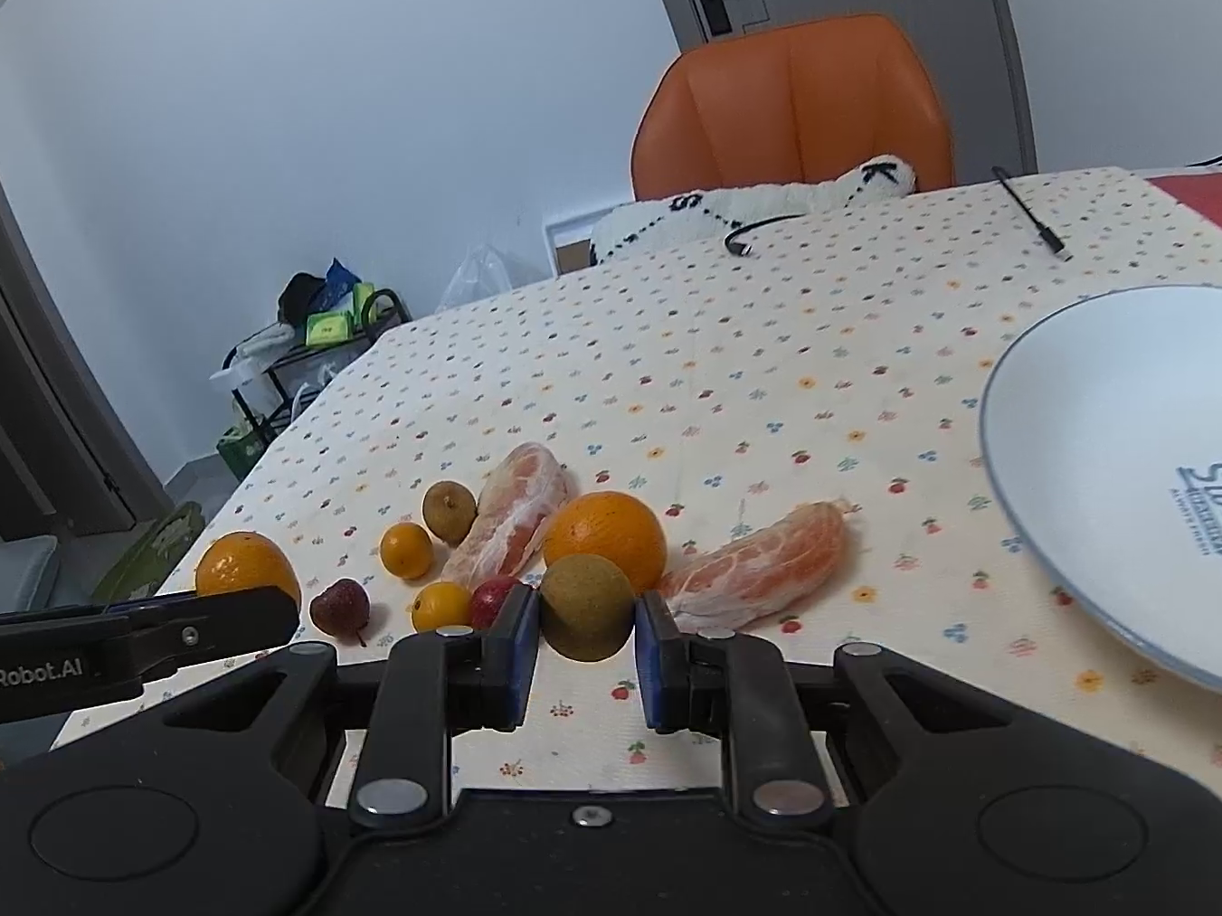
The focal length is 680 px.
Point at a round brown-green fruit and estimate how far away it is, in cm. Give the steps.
Position in the image: (587, 600)
Edge pixels: (587, 555), (587, 662)
Apparent size = 662 - 555 = 107 px
Actual size ≈ 2.2 cm
Depth = focal length · actual size / apparent size = 680 · 2.2 / 107 = 14.0 cm
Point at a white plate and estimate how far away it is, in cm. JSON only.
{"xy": [1116, 424], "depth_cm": 19.9}
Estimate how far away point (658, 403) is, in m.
0.346
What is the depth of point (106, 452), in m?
2.333
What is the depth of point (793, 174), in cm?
89.9
